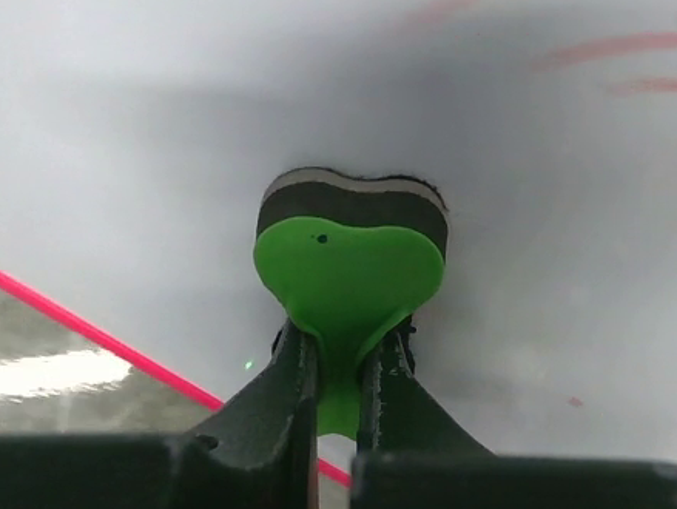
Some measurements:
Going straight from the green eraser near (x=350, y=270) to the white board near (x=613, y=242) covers 56 millimeters.
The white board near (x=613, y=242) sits 120 millimeters from the camera.
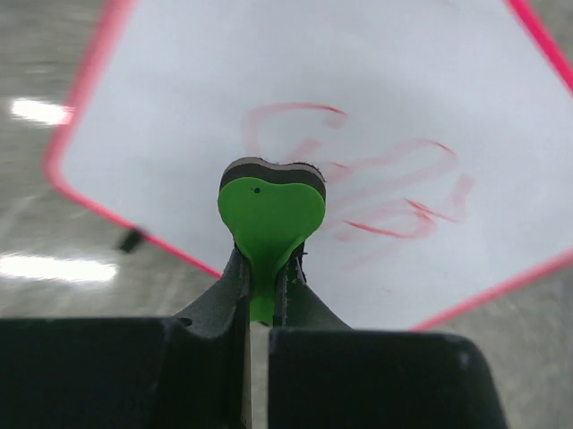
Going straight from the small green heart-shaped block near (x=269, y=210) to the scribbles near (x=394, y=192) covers 149 millimeters.
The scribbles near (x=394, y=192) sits 242 millimeters from the camera.
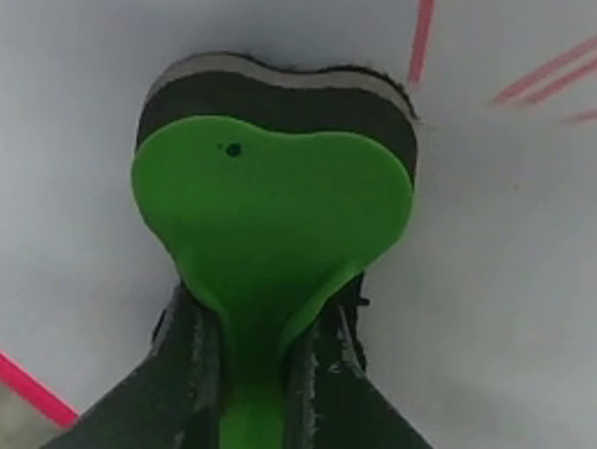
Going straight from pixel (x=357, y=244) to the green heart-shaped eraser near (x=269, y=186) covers 15 millimeters.
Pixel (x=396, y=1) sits 124 millimeters from the camera.
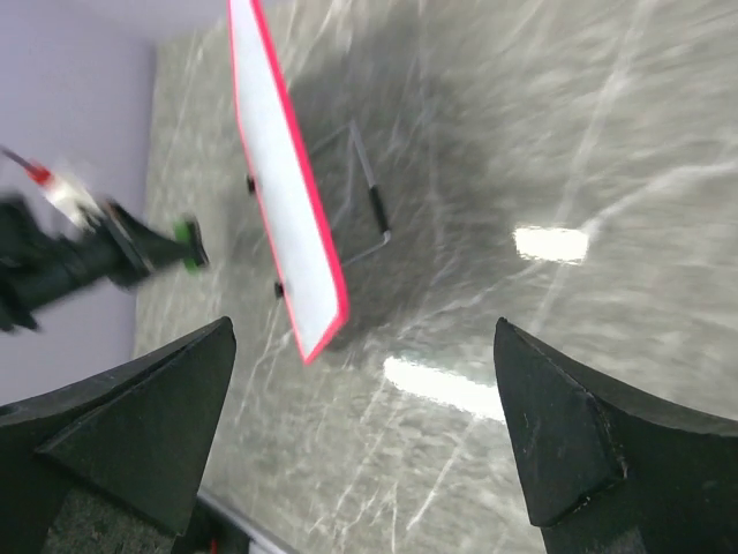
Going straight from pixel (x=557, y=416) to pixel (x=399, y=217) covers 403 millimeters.
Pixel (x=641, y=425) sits 67 millimeters from the camera.
